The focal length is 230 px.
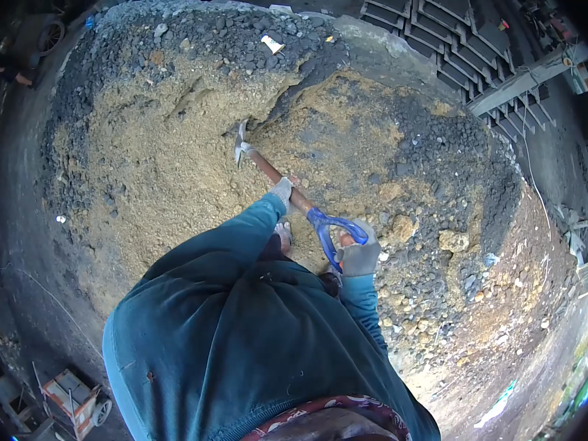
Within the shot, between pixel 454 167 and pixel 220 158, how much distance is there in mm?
1410

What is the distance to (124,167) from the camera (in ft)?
3.604

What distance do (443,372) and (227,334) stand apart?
2301mm

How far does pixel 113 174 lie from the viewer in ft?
3.699

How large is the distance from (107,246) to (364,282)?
5.430 ft

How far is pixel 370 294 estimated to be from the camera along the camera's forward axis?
0.415 meters

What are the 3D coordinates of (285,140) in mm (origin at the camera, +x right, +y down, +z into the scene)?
(-48, -477, 1285)

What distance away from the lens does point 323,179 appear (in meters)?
1.348

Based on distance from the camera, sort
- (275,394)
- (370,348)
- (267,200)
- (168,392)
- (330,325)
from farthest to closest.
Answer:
(267,200)
(330,325)
(370,348)
(275,394)
(168,392)

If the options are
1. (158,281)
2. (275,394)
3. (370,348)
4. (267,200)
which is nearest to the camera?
(275,394)

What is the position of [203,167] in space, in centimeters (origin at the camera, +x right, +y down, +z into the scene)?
(-48.9, -28.9, 114.5)

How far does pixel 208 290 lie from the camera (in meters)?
0.221

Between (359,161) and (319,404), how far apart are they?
4.434ft

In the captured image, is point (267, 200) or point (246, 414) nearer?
point (246, 414)

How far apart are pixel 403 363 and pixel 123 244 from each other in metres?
2.268

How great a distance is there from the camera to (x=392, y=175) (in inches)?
51.70

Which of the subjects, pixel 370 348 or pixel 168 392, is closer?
pixel 168 392

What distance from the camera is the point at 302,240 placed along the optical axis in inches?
52.77

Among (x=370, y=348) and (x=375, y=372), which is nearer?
(x=375, y=372)

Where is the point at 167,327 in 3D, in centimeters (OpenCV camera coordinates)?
(-9.5, 8.2, 13.8)

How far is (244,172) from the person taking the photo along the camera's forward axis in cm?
121.9

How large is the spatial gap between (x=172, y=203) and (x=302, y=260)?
2.748 ft

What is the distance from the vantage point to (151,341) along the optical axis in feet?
0.398
